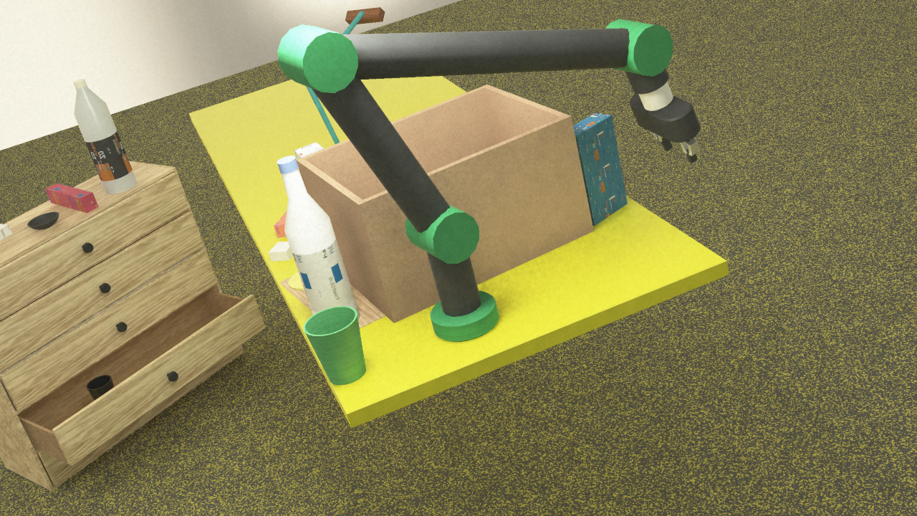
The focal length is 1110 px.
In camera coordinates, the block at (x=281, y=252) has a depth of 2.14 meters.
The estimated depth of the bottle at (x=314, y=245) from the camera is 1.78 meters.
Out of the box at (x=600, y=165) and the point at (x=208, y=216), closest to the camera is the box at (x=600, y=165).
The cup at (x=337, y=345) is at a depth of 1.65 meters.
